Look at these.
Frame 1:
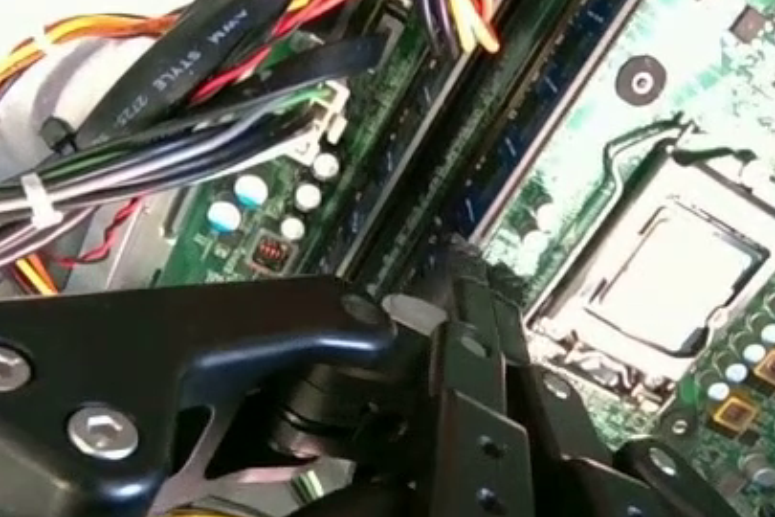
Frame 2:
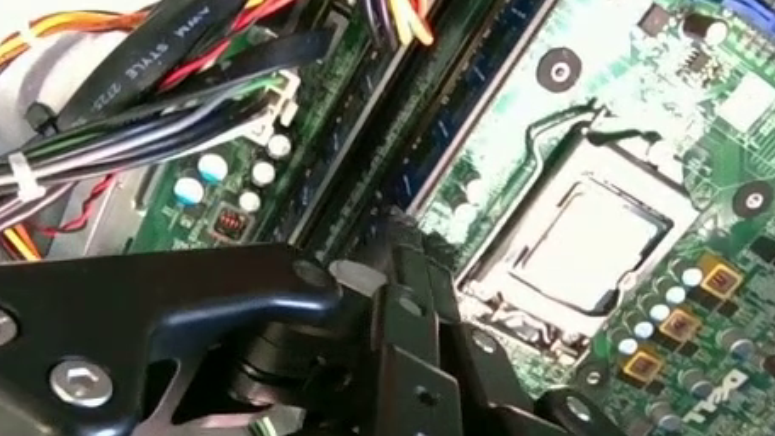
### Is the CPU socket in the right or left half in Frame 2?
Right.

